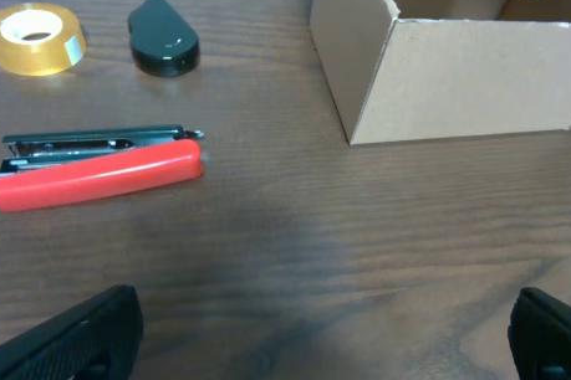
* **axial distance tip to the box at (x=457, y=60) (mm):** 158
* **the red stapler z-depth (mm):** 207
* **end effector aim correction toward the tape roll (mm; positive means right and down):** (-193, -32)
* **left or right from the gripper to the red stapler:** left
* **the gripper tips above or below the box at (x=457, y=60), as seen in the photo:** below
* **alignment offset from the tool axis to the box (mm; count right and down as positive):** (76, -27)
